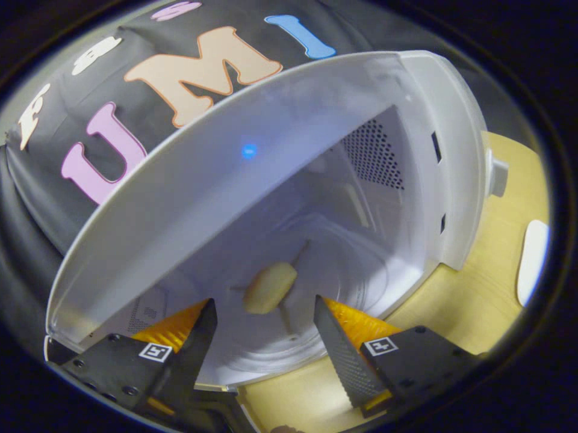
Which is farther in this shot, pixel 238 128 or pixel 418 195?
pixel 418 195

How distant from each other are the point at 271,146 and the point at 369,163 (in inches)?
4.16

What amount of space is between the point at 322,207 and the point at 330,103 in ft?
0.808

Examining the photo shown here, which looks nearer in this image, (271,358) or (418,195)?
(418,195)

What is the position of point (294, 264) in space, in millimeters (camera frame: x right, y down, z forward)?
(9, 80, 269)

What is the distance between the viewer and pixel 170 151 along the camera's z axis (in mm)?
40

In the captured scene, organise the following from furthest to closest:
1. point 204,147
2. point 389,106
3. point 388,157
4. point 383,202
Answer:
point 383,202 → point 388,157 → point 389,106 → point 204,147

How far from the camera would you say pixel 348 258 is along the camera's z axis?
0.233 meters

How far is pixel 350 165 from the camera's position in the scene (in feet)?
0.510

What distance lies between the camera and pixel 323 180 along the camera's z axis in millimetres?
224

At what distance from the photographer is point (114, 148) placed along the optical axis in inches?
12.45

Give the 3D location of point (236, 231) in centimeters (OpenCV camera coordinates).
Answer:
(-9.0, 2.9, 31.6)

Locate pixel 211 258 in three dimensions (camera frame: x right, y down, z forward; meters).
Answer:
(-0.137, 0.086, 0.308)

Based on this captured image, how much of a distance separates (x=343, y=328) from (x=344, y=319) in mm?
12

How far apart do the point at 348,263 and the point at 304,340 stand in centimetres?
11.9

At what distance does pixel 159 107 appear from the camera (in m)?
0.320

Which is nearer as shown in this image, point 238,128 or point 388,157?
point 238,128

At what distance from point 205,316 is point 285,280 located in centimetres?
13.3

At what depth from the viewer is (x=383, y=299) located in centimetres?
16.5

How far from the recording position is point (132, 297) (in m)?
0.049

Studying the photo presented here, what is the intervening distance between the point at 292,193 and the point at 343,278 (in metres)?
0.178

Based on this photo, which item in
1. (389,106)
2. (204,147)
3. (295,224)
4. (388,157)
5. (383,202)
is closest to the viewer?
(204,147)

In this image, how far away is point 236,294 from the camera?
268mm
